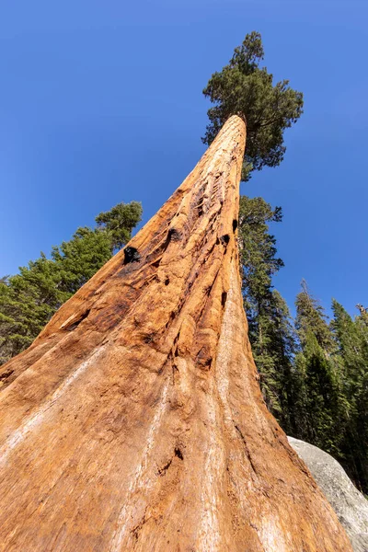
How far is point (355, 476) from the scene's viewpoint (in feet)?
47.9

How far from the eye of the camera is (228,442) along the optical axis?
2.26 m

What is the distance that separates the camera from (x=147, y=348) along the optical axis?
242cm

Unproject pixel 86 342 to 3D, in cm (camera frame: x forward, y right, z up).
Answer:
(242, -100, -69)

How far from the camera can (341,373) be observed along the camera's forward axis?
18.7m

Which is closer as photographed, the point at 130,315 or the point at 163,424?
the point at 163,424

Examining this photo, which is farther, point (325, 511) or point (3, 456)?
point (325, 511)

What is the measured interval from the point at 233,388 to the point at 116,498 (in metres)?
1.69

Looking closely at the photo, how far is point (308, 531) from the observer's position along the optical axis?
68.6 inches

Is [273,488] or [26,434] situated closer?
[26,434]

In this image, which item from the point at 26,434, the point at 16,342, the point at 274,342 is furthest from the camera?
the point at 274,342

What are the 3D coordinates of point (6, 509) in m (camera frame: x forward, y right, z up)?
(1.31, -0.99, -1.31)

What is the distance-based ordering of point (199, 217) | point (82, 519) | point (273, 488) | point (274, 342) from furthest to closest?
point (274, 342)
point (199, 217)
point (273, 488)
point (82, 519)

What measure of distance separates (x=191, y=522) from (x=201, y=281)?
8.11 feet

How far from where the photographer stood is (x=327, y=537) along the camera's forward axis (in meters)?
1.77

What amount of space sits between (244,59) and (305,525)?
57.1ft

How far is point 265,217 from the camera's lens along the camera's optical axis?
1645cm

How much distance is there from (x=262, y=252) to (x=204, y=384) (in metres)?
16.0

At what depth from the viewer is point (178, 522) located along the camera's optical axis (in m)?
1.53

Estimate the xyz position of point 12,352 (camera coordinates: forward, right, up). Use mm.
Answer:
(12344, -9057, -4055)

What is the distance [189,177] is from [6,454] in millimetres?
5318

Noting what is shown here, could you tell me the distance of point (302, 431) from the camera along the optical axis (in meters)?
16.9

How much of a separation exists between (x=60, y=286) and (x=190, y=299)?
42.5 feet
